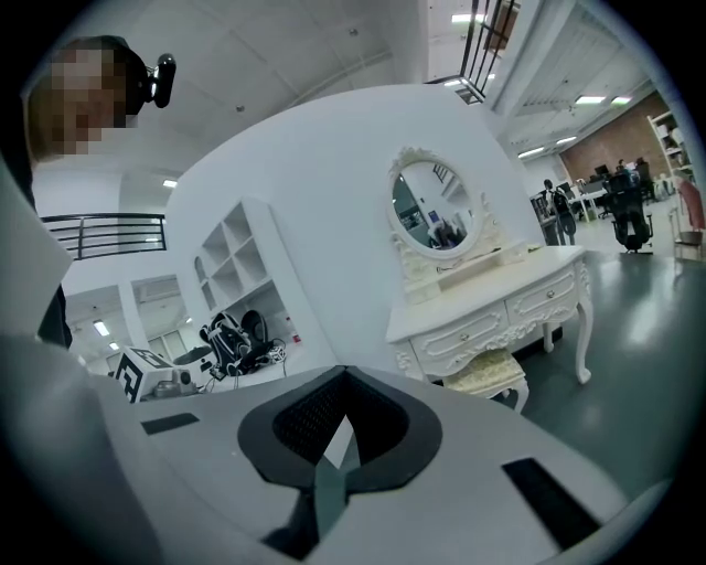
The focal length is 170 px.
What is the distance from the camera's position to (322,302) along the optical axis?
45.67 inches

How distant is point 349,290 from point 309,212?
60.1cm

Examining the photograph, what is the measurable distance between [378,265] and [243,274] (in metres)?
0.94

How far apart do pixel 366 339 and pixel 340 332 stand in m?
0.20

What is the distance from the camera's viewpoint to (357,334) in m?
1.13

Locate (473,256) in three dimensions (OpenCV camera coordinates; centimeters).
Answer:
(68.4, -14.2, 81.3)

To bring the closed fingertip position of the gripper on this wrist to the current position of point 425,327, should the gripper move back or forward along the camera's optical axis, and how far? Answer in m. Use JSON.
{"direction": "forward", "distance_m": 0.472}

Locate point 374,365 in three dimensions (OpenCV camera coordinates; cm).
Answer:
(16.1, 61.3, 113.5)

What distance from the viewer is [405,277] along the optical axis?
3.130 feet

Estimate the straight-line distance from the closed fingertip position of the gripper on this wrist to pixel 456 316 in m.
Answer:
0.58

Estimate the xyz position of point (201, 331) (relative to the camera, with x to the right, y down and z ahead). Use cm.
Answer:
(-109.4, 36.1, 93.6)

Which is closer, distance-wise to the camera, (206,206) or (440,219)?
(440,219)

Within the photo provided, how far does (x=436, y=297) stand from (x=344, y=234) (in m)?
0.66

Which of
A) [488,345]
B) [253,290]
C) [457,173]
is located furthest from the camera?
[253,290]

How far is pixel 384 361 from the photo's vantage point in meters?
1.11

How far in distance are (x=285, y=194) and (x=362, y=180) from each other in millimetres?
582

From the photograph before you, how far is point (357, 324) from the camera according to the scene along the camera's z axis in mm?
1114

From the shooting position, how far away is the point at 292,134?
3.239 ft

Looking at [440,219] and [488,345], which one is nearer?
[488,345]

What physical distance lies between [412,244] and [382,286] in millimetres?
309

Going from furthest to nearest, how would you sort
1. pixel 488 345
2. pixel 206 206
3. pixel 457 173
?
pixel 206 206 > pixel 457 173 > pixel 488 345

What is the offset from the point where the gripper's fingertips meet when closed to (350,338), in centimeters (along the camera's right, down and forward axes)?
(-0.8, 34.9, 104.3)

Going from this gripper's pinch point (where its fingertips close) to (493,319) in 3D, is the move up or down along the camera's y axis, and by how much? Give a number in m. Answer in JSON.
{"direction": "down", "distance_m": 0.090}

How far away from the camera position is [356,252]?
40.60 inches

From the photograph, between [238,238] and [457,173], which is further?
[238,238]

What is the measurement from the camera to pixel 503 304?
19.57 inches

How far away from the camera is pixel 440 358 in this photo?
1.882ft
